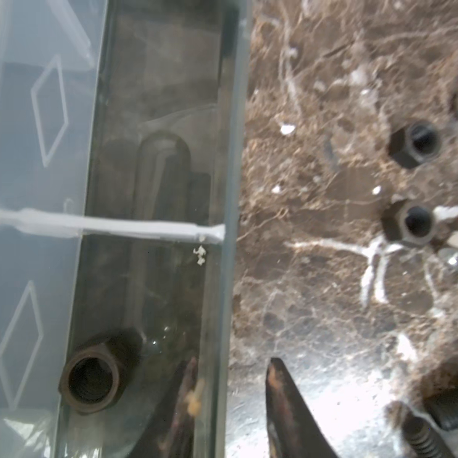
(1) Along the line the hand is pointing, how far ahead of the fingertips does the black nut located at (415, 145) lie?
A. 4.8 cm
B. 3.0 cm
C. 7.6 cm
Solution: C. 7.6 cm
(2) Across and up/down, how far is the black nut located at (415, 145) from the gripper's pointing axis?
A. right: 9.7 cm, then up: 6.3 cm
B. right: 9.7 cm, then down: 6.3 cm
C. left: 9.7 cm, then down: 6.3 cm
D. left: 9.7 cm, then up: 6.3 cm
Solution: A. right: 9.7 cm, then up: 6.3 cm
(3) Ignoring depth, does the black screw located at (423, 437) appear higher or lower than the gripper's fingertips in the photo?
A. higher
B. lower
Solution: B. lower
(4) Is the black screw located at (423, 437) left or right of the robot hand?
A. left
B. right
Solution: B. right
